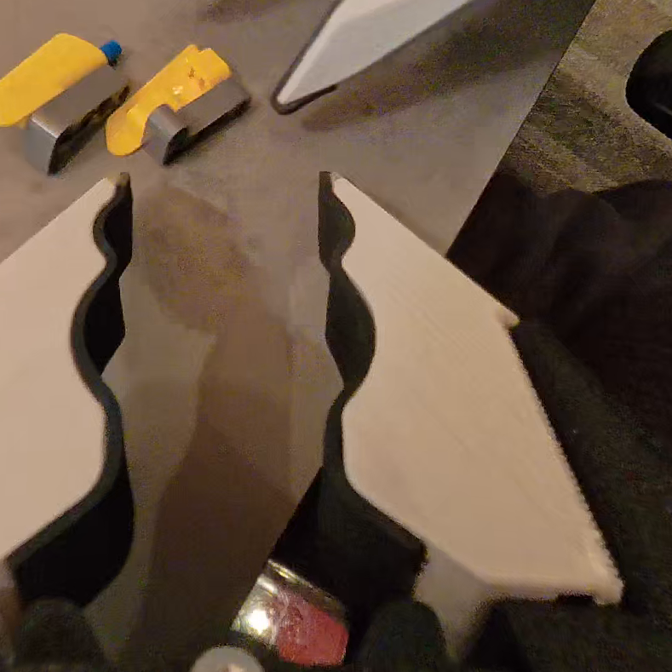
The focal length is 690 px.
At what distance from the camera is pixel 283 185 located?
0.573 ft

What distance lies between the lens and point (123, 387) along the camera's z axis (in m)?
0.14

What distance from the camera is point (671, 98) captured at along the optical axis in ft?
1.23

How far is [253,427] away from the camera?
154 millimetres

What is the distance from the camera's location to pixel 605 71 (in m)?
1.38

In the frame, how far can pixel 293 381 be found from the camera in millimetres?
160

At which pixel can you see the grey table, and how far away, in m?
[369, 158], 0.187 m

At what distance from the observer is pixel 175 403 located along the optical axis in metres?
0.15

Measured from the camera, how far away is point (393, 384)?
0.09 metres
